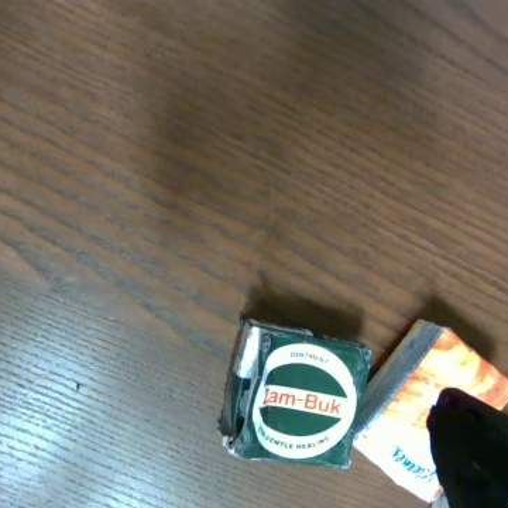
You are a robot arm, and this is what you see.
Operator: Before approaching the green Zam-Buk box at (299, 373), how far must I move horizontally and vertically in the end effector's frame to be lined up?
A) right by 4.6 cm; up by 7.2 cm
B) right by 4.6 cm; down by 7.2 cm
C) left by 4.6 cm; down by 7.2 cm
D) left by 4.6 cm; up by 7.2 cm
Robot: B
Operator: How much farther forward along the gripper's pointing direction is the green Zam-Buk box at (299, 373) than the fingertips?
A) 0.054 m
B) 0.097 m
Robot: B
